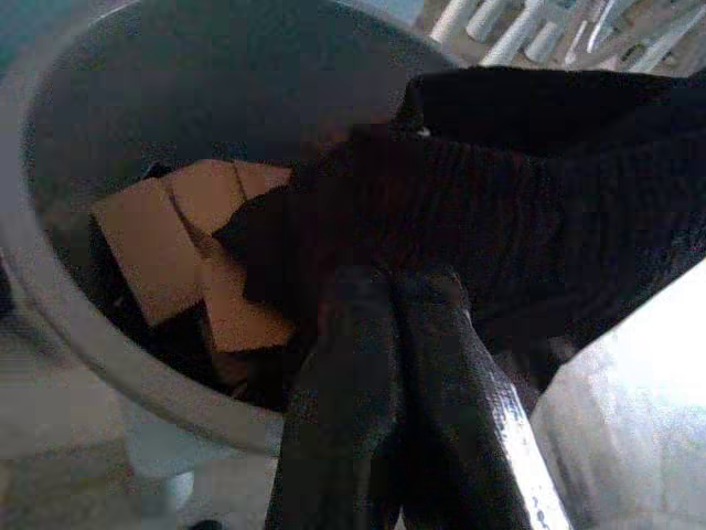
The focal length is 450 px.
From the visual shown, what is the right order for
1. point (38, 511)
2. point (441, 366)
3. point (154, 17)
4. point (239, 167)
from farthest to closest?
point (38, 511) > point (239, 167) > point (154, 17) > point (441, 366)

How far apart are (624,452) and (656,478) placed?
0.268 ft

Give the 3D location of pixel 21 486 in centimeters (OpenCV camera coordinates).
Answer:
(-42.4, 27.5, 55.8)

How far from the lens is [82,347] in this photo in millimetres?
139

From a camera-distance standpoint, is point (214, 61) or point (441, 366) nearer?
point (441, 366)

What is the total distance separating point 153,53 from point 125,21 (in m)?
0.034

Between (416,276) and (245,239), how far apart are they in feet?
0.654

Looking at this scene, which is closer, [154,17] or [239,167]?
[154,17]

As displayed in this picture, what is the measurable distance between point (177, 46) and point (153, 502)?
57.2 cm

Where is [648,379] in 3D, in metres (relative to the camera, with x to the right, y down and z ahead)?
(0.665, 0.257, 1.017)

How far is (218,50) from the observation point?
30.2cm

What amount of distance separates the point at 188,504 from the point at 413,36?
62.7 centimetres

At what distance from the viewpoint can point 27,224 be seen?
15.0cm

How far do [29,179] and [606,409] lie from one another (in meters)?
1.064

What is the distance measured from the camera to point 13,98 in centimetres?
17.1

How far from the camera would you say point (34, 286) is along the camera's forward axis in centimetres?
14.2

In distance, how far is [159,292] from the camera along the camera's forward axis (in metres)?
0.284

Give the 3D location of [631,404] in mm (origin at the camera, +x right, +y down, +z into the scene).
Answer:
(597, 300, 968)

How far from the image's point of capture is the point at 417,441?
0.195 feet

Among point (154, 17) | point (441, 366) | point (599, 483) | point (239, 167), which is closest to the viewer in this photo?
point (441, 366)

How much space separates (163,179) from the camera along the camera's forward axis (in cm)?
29.7

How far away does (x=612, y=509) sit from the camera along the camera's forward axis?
84.1 cm

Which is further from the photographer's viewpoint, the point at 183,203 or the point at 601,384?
the point at 601,384
